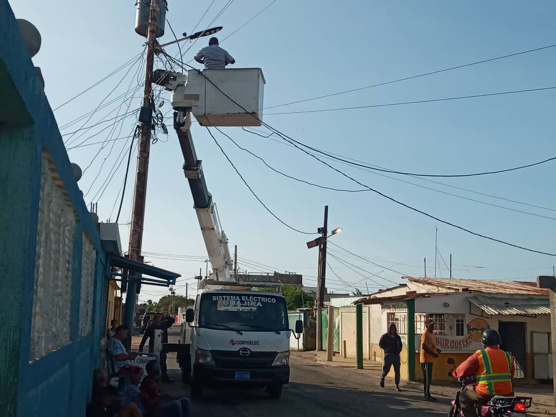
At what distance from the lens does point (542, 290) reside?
18.6 metres

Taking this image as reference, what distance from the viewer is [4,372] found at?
12.2ft

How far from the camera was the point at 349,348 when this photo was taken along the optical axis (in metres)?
25.9

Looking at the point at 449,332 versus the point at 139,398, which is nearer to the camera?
the point at 139,398

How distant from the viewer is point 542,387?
16.1m

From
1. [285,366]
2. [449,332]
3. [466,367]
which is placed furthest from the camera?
[449,332]

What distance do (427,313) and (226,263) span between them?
19.4 feet

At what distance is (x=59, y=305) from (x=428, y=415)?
765 centimetres

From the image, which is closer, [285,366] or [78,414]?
[78,414]

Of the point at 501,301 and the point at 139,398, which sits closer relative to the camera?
the point at 139,398

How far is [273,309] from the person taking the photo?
12.8m

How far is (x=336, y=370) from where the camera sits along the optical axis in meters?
19.7

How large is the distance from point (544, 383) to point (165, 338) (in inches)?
427

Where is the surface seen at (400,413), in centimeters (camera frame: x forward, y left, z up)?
(1102, -227, -379)

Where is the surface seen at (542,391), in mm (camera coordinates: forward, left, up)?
(15281, -6791, -4694)

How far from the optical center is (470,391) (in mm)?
7344

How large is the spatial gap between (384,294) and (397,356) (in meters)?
12.5

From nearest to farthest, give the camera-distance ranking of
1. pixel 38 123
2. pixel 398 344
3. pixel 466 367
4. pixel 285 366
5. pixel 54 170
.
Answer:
1. pixel 38 123
2. pixel 54 170
3. pixel 466 367
4. pixel 285 366
5. pixel 398 344

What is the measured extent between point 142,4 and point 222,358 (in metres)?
9.13

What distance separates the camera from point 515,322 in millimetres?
17328

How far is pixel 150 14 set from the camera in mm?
14680

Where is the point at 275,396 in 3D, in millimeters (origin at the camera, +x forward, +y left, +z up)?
(12539, 62, -3953)

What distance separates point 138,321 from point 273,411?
4142 centimetres
